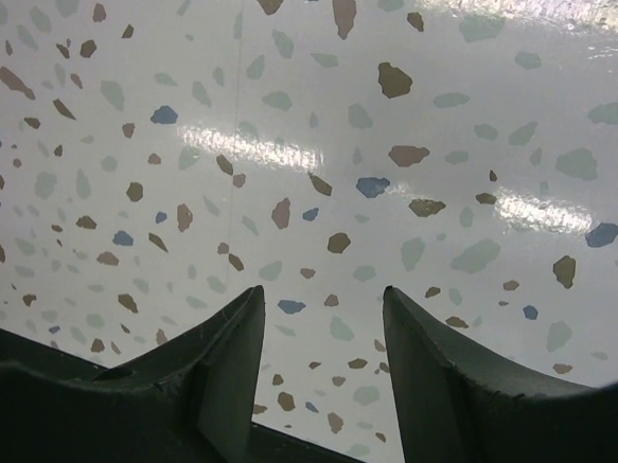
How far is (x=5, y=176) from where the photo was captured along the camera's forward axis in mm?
324

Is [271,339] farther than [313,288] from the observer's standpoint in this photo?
Yes

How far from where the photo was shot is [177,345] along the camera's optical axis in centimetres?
9.0

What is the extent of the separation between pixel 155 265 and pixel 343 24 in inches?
8.21

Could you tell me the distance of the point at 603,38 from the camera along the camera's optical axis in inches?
6.98

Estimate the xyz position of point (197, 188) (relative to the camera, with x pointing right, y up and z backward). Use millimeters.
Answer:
(-72, 28, -273)

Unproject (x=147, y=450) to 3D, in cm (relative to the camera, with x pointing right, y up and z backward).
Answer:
(-2.2, -3.0, -5.7)

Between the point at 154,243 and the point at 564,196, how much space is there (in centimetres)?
26.0

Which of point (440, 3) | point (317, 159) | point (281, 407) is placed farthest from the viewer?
point (281, 407)

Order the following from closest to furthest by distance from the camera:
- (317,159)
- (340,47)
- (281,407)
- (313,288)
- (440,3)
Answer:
(440,3), (340,47), (317,159), (313,288), (281,407)

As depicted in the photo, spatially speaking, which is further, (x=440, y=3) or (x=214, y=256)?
(x=214, y=256)

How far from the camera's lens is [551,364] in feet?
0.787

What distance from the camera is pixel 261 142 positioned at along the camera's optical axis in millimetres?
247

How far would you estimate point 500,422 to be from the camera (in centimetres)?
4.9

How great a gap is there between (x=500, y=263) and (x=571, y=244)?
1.44 inches

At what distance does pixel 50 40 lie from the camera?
0.877 feet

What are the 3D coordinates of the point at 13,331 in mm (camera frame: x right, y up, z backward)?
(-279, -94, -399)

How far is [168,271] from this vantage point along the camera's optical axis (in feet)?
1.012

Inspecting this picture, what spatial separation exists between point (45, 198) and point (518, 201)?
0.326m

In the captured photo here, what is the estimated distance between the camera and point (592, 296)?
0.218 meters

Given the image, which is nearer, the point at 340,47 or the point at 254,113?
the point at 340,47

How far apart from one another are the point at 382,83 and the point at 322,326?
0.523ft

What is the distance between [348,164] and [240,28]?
0.305 ft
